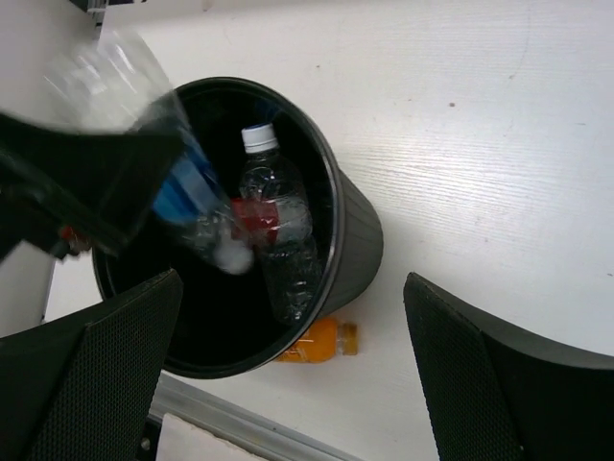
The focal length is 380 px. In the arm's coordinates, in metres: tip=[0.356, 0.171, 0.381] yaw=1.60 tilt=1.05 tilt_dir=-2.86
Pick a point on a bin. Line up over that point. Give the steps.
Bin: pixel (357, 230)
Going straight down, the gripper lands at: (417, 279)
Offset right in the picture ≈ -0.028 m
Offset up in the picture ≈ 0.042 m
Picture right, in the arm's axes = (cos(yaw), sin(yaw)) = (cos(1.60), sin(1.60)) = (-0.029, 1.000)
Picture up, in the arm's axes = (-sin(yaw), cos(yaw)) = (-1.000, -0.029)
Move = offset right × picture right + offset up × picture up = -0.028 × (-0.029, 1.000) + 0.042 × (-1.000, -0.029) = (-0.041, -0.029) m
Goal = tip + move = (0.356, 0.171) + (-0.041, -0.029) = (0.315, 0.142) m
Length of the move = √((-0.041)² + (-0.029)²) = 0.050 m
Lined up before the move (within 0.02 m)? 0.050 ≥ 0.02, so no
